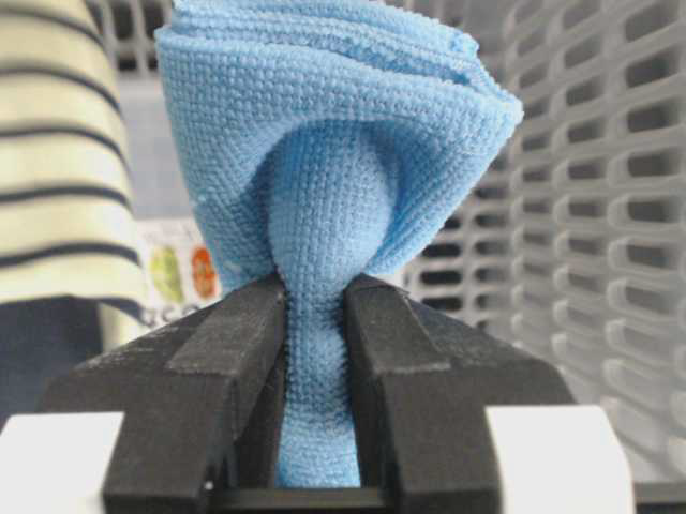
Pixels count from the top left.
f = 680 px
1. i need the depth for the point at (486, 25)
Roughly 32.7 centimeters
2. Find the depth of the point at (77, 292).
Roughly 21.7 centimeters
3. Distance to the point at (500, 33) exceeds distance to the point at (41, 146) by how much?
Roughly 10.2 centimeters
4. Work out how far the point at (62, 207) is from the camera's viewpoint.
Roughly 21.9 centimeters
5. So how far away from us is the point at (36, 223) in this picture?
Roughly 21.5 centimeters
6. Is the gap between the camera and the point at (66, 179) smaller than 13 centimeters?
No
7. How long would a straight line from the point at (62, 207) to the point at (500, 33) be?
Roughly 21.3 centimeters
